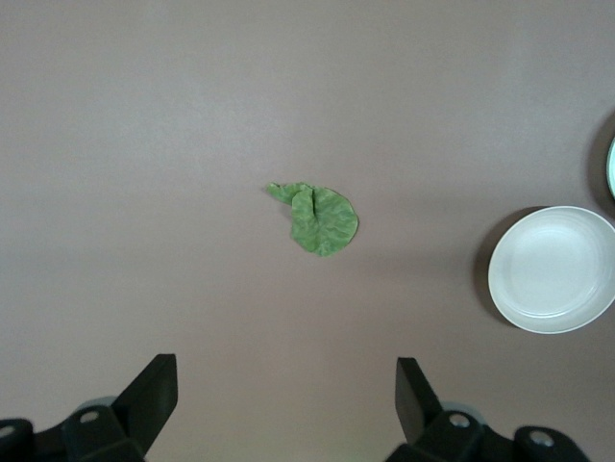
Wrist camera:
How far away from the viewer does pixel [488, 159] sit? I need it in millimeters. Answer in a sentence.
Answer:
The camera is 547 millimeters from pixel [488, 159].
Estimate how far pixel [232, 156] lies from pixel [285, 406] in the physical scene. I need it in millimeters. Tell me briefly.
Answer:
Just about 430 millimeters.
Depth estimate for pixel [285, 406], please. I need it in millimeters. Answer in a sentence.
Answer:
The depth is 642 millimeters.
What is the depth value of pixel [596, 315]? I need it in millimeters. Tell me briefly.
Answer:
Looks like 560 millimeters.
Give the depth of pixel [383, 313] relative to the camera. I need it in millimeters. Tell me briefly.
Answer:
601 millimeters or so.
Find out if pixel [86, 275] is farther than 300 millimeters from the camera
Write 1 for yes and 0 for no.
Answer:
1
